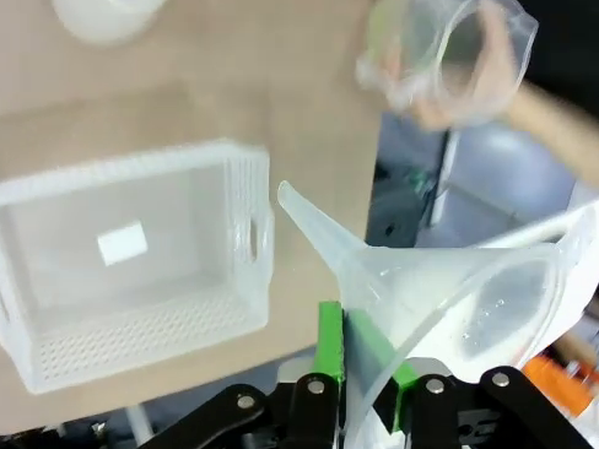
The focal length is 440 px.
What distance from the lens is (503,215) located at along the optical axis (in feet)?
5.604

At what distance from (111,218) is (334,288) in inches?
13.77

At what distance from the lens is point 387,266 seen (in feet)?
0.471

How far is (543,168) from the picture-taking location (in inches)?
105.89

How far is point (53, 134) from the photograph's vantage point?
0.373 metres

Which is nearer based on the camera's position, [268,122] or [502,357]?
[502,357]

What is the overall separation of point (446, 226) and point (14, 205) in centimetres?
215.0

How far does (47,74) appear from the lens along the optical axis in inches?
13.61

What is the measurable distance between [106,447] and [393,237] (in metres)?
1.475

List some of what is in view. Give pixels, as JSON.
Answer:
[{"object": "funnel", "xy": [469, 297]}]

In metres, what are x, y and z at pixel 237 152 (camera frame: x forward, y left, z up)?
(0.411, 0.058, 0.067)

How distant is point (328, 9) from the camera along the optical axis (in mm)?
459

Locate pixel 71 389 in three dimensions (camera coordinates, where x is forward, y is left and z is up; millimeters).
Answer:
(496, 296, -211)

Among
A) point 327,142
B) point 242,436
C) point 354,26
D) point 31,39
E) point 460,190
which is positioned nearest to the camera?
point 242,436

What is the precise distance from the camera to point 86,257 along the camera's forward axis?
17.41 inches

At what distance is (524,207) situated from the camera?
2.754m

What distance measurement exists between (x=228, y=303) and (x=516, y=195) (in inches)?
101.13

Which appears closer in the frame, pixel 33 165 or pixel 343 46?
pixel 33 165
